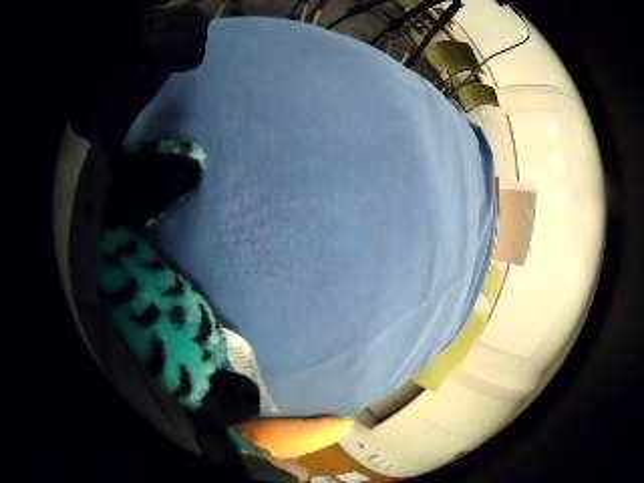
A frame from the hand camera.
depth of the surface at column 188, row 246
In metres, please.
0.042 metres

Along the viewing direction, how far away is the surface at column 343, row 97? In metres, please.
0.061 metres

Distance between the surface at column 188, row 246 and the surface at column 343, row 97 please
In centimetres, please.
9.6 centimetres

